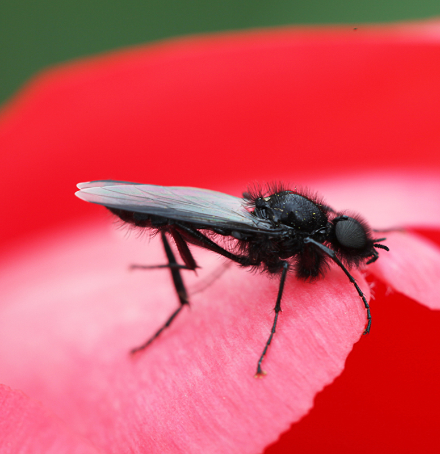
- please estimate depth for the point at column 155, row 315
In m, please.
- The point at column 155, row 315 sits about 0.033 m away.
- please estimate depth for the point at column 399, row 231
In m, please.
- The point at column 399, row 231 sits about 0.033 m away.
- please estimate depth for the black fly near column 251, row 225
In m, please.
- The black fly near column 251, row 225 sits about 0.034 m away.
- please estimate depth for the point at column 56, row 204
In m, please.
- The point at column 56, row 204 sits about 0.040 m away.
